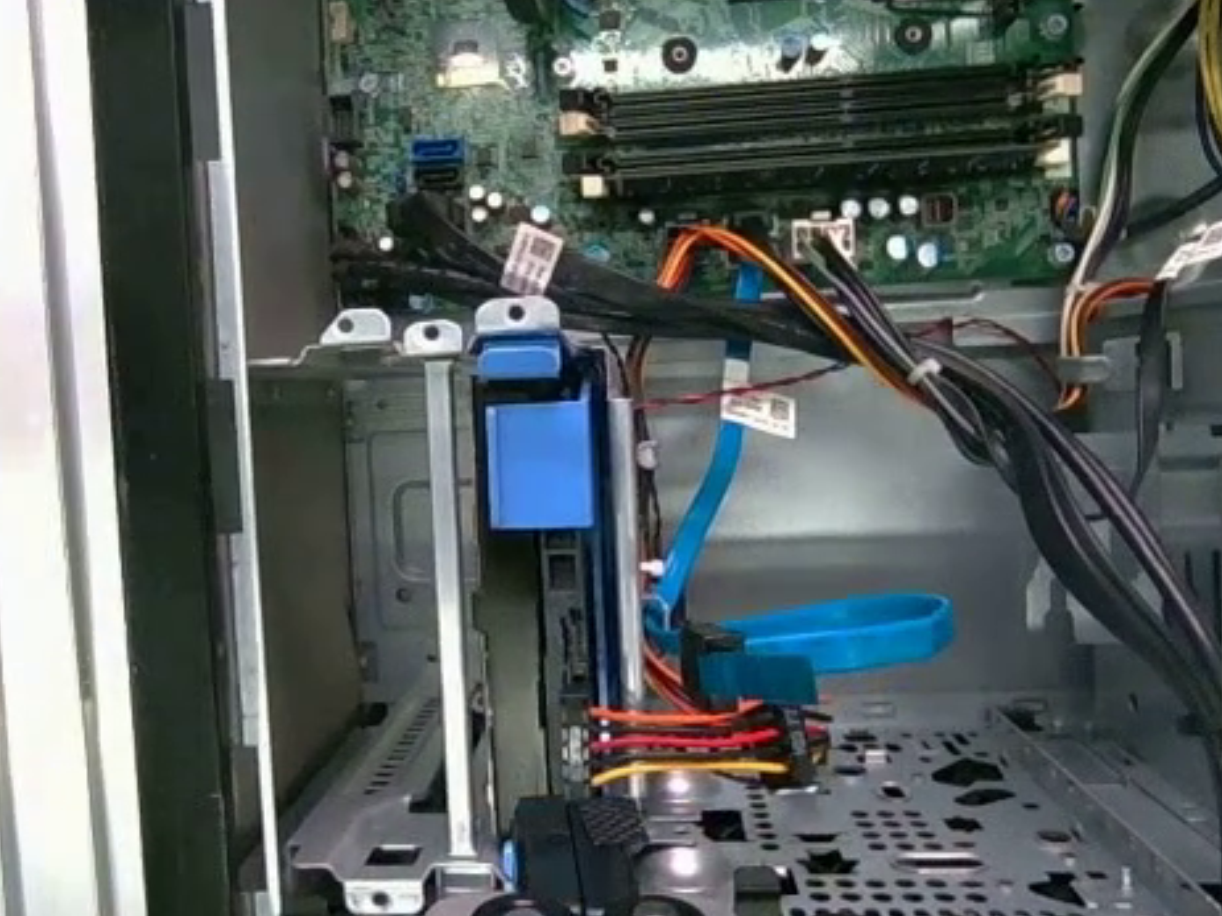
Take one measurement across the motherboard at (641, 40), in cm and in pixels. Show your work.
True span ≈ 24.7 cm
Opposite edges: (325, 40), (1078, 40)
Span in the image = 1078 - 325 = 753 px
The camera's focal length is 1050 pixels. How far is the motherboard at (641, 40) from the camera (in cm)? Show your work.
Distance from the camera = focal length × true span / span in the image = 1050 × 24.7 / 753 = 34.4 cm
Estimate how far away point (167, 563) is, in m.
0.212
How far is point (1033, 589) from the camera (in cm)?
30.2
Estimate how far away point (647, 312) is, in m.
0.291
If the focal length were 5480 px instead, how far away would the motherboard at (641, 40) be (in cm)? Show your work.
Distance from the camera = focal length × true span / span in the image = 5480 × 24.7 / 753 = 179.8 cm
